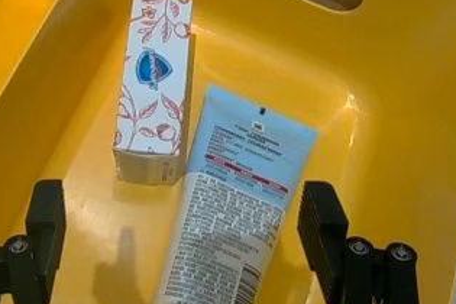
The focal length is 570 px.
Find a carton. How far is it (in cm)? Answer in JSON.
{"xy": [154, 86], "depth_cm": 30.7}
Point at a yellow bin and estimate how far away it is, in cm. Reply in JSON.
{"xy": [436, 115], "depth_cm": 30.3}
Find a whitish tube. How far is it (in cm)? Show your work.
Pixel: (238, 199)
Opposite edges: (182, 198), (280, 224)
Apparent size = sqrt((280 - 182)**2 + (224 - 198)**2) = 101 px
True size ~ 5.9 cm
Depth = focal length * true size / apparent size = 570 * 5.9 / 101 = 33.3 cm
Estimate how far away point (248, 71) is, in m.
0.390
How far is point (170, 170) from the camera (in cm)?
32.4
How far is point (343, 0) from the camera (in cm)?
34.0
